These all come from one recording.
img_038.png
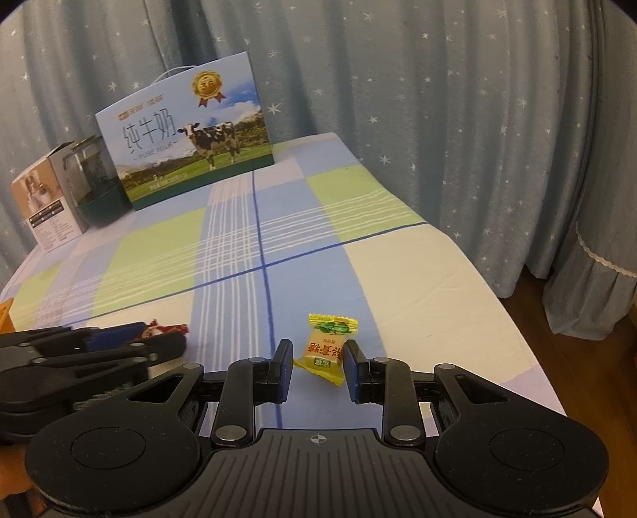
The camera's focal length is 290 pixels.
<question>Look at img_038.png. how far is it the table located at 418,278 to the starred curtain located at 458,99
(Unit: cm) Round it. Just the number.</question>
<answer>75</answer>
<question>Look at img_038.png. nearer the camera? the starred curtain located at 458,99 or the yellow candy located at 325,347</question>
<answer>yellow candy</answer>
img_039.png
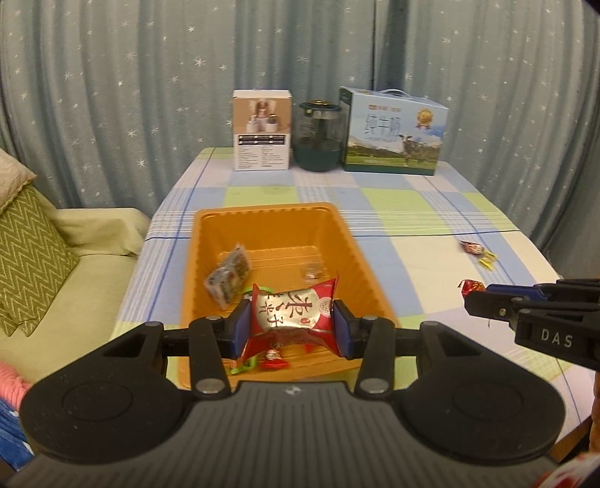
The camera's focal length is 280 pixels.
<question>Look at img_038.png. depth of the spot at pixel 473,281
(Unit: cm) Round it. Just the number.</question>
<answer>22</answer>
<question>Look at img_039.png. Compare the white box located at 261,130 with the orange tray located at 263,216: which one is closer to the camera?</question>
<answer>orange tray</answer>
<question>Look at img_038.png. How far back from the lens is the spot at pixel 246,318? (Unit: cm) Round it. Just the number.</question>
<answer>24</answer>
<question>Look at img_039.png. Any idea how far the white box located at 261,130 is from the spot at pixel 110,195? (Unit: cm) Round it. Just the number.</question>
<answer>75</answer>
